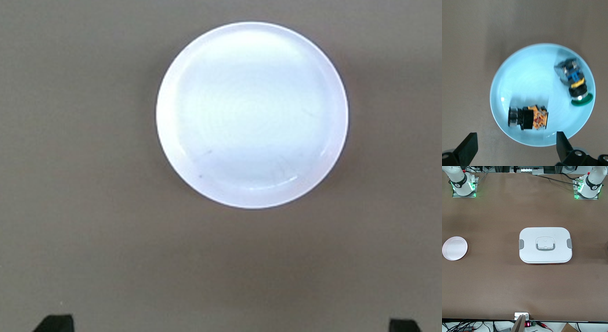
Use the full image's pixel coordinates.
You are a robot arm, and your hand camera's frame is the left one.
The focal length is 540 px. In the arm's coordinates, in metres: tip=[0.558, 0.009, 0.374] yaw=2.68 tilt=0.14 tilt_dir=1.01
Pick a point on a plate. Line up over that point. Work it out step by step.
Plate: at (251, 114)
Where the gripper would land: (261, 100)
Gap right in the picture ≈ -0.010 m
Gap up in the picture ≈ -0.014 m
Picture right, in the arm's axes = (cos(yaw), sin(yaw)) = (cos(2.68), sin(2.68)) = (-0.895, 0.445)
Picture up, in the arm's axes = (-sin(yaw), cos(yaw)) = (-0.445, -0.895)
Move = gap right × picture right + gap up × picture up = -0.010 × (-0.895, 0.445) + (-0.014) × (-0.445, -0.895) = (0.015, 0.008) m
New position = tip + move = (0.558, 0.009) + (0.015, 0.008) = (0.573, 0.017) m
Distance to move = √(0.015² + 0.008²) = 0.017 m
Lined up before moving (within 0.02 m)? 0.017 < 0.02, so yes
